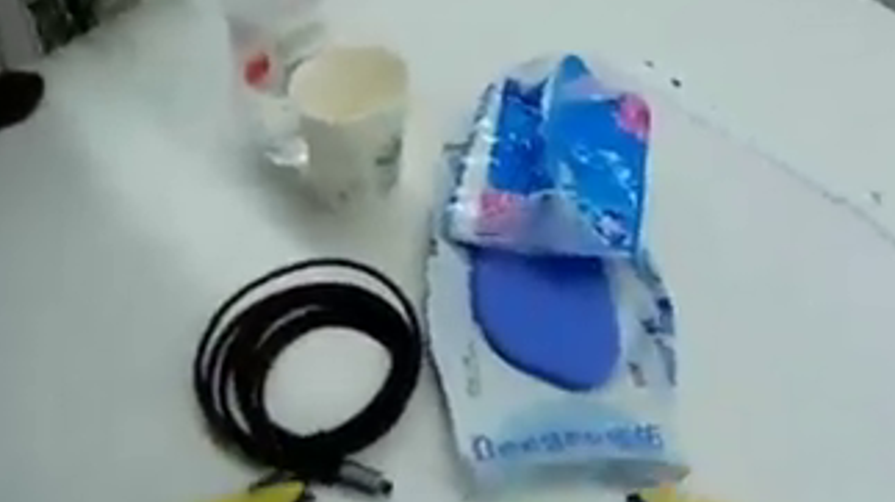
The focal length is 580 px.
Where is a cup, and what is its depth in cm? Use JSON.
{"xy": [347, 92], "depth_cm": 31.9}
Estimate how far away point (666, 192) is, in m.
0.38
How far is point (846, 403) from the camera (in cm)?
27.4
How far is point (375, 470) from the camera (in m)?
0.25
